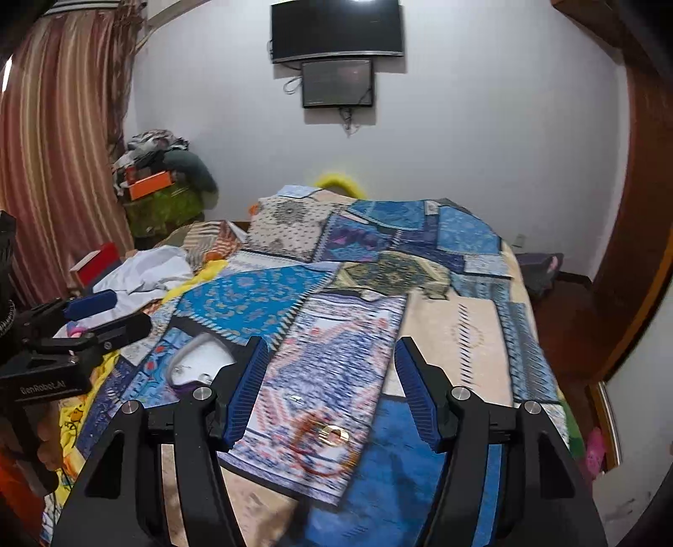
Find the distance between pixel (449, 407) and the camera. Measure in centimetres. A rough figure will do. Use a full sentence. The camera sees pixel (449, 407) at a depth of 7 centimetres.
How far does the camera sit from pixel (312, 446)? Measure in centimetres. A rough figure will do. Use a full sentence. The estimated depth of pixel (312, 446) from the camera is 20 centimetres.
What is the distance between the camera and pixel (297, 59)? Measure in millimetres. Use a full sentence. Pixel (297, 59) is at a depth of 1055 millimetres.
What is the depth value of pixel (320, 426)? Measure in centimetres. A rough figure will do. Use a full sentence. The z-distance from the camera to pixel (320, 426) is 22 centimetres.
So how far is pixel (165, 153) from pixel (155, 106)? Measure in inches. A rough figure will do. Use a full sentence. The real-world distance between pixel (165, 153) and pixel (155, 106) is approximately 25 inches.
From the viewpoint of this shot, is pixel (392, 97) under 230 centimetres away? yes
